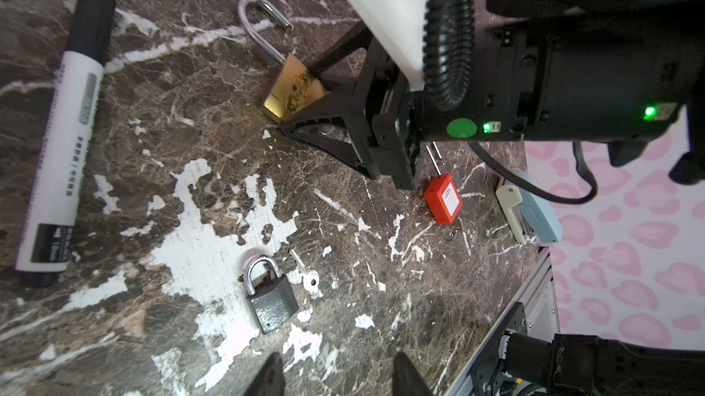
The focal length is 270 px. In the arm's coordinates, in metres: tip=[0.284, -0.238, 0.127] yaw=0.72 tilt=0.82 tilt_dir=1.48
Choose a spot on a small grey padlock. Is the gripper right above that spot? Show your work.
Small grey padlock: at (272, 298)
Where the gripper would land: (225, 301)
Gap right in the picture ≈ 0.029 m
Gap up in the picture ≈ 0.000 m
Picture right, in the arm's axes = (cos(yaw), sin(yaw)) = (cos(0.72), sin(0.72)) = (0.752, 0.659)
Picture up, in the arm's axes = (-sin(yaw), cos(yaw)) = (-0.659, 0.752)
Move = gap right × picture right + gap up × picture up = 0.029 × (0.752, 0.659) + 0.000 × (-0.659, 0.752) = (0.022, 0.019) m
New position = tip + move = (0.284, -0.238) + (0.022, 0.019) = (0.306, -0.219) m
Distance to move = √(0.022² + 0.019²) = 0.029 m
Lined up (within 0.02 m)? 0.029 ≥ 0.02, so no
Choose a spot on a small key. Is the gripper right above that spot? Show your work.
Small key: at (310, 275)
Where the gripper would land: (225, 301)
Gap right in the picture ≈ 0.069 m
Gap up in the picture ≈ 0.010 m
Picture right, in the arm's axes = (cos(yaw), sin(yaw)) = (cos(0.72), sin(0.72)) = (0.752, 0.659)
Picture up, in the arm's axes = (-sin(yaw), cos(yaw)) = (-0.659, 0.752)
Move = gap right × picture right + gap up × picture up = 0.069 × (0.752, 0.659) + 0.010 × (-0.659, 0.752) = (0.045, 0.053) m
New position = tip + move = (0.284, -0.238) + (0.045, 0.053) = (0.329, -0.185) m
Distance to move = √(0.045² + 0.053²) = 0.070 m
Lined up (within 0.02 m)? 0.070 ≥ 0.02, so no
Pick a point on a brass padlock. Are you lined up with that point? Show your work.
Brass padlock: at (296, 90)
Where the gripper would land: (225, 301)
Gap right in the picture ≈ 0.042 m
Gap up in the picture ≈ 0.144 m
Picture right, in the arm's axes = (cos(yaw), sin(yaw)) = (cos(0.72), sin(0.72)) = (0.752, 0.659)
Picture up, in the arm's axes = (-sin(yaw), cos(yaw)) = (-0.659, 0.752)
Move = gap right × picture right + gap up × picture up = 0.042 × (0.752, 0.659) + 0.144 × (-0.659, 0.752) = (-0.063, 0.136) m
New position = tip + move = (0.284, -0.238) + (-0.063, 0.136) = (0.221, -0.102) m
Distance to move = √((-0.063)² + 0.136²) = 0.150 m
Lined up (within 0.02 m)? 0.150 ≥ 0.02, so no
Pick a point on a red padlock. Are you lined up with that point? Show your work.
Red padlock: at (441, 196)
Where the gripper would land: (225, 301)
Gap right in the picture ≈ 0.238 m
Gap up in the picture ≈ 0.084 m
Picture right, in the arm's axes = (cos(yaw), sin(yaw)) = (cos(0.72), sin(0.72)) = (0.752, 0.659)
Picture up, in the arm's axes = (-sin(yaw), cos(yaw)) = (-0.659, 0.752)
Move = gap right × picture right + gap up × picture up = 0.238 × (0.752, 0.659) + 0.084 × (-0.659, 0.752) = (0.124, 0.220) m
New position = tip + move = (0.284, -0.238) + (0.124, 0.220) = (0.408, -0.018) m
Distance to move = √(0.124² + 0.220²) = 0.253 m
Lined up (within 0.02 m)? 0.253 ≥ 0.02, so no
